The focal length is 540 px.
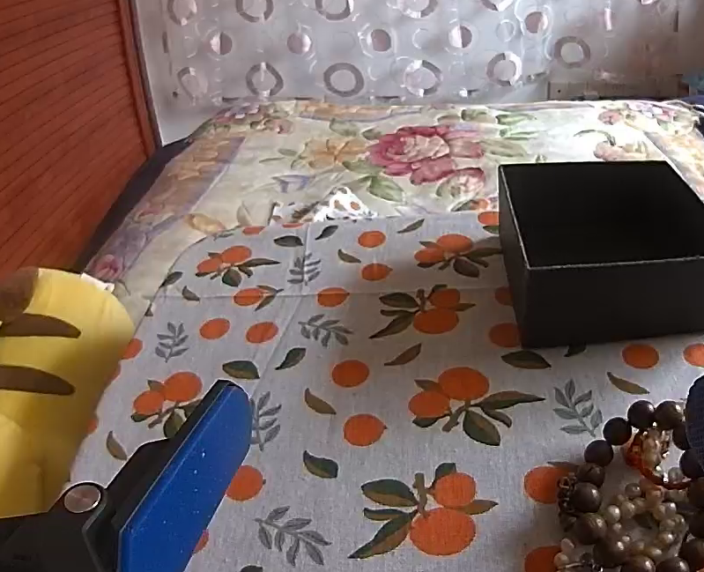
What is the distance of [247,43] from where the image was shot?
203.2 centimetres

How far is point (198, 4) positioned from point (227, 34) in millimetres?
184

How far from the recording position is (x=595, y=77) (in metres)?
1.945

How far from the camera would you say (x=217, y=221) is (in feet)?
3.080

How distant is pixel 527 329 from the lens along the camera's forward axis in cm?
28.3

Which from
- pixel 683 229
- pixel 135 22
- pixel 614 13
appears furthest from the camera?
pixel 614 13

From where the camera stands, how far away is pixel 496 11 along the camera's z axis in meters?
1.872

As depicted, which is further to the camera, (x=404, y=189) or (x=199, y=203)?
(x=404, y=189)

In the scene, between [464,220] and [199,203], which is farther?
[199,203]

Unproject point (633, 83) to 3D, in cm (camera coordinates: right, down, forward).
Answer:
(114.4, -83.9, 191.3)

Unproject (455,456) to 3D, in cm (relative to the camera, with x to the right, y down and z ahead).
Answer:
(4.6, 8.1, 24.6)

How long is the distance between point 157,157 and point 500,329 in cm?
116.8

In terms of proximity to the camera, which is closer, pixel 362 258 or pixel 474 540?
pixel 474 540

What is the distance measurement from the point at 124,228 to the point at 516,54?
1.697m

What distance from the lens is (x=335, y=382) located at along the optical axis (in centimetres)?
29.8

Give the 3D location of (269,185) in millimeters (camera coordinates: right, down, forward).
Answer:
(-174, -201, 1097)

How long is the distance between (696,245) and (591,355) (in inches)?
4.19

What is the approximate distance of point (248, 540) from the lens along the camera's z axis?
225 mm

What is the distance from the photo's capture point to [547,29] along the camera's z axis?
6.175ft

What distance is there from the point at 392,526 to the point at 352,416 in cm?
6.9

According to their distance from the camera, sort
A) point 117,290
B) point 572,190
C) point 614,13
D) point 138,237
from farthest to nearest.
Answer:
point 614,13, point 138,237, point 117,290, point 572,190

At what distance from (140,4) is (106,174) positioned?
4.232 ft

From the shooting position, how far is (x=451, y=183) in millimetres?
1063
